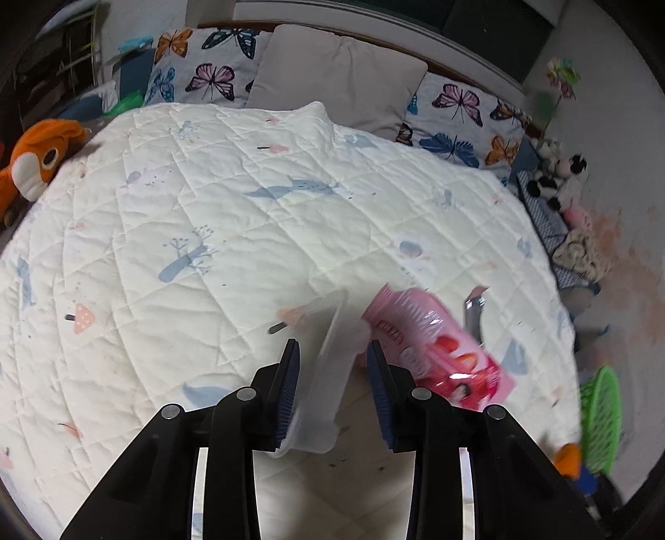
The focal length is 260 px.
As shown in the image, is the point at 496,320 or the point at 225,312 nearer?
the point at 225,312

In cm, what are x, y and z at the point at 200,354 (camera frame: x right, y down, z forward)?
(-8.5, 4.6, 14.5)

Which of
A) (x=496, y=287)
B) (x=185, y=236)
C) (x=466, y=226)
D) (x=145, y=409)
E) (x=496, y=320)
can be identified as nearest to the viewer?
(x=145, y=409)

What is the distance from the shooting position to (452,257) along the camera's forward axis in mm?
243

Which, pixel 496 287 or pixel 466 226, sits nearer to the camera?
pixel 496 287

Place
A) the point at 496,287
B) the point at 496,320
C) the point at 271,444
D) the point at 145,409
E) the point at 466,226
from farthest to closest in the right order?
the point at 466,226, the point at 496,287, the point at 496,320, the point at 145,409, the point at 271,444

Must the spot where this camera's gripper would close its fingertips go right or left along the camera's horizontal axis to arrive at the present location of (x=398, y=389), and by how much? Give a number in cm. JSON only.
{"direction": "right", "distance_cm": 2.4}

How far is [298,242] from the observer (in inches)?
8.08

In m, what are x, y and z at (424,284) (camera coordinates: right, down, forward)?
(0.081, 0.001, 0.215)

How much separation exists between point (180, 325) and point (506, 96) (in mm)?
2119

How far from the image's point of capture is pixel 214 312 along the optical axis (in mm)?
162

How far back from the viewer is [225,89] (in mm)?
683

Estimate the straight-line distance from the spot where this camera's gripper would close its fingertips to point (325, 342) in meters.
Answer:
0.03

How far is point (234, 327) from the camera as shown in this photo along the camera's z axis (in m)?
0.16

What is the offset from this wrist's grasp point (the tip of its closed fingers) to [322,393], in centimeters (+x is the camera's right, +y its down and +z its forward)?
(-0.5, 3.1, 1.3)

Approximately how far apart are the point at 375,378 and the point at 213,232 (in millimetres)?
170

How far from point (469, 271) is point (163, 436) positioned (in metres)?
0.28

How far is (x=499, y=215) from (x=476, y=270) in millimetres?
160

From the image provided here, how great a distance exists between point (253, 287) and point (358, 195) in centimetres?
14.6

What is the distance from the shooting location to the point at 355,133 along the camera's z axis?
332 mm

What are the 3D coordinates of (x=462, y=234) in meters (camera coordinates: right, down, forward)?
(0.154, -0.056, 0.269)

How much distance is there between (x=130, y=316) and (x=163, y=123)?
0.31m

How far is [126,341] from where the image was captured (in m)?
0.13

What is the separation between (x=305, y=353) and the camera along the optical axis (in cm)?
16.2

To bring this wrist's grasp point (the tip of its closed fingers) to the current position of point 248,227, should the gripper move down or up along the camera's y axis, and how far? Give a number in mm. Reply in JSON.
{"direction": "up", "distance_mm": 81}

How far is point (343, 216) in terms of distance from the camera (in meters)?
0.23

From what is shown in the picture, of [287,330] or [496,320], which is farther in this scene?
[496,320]
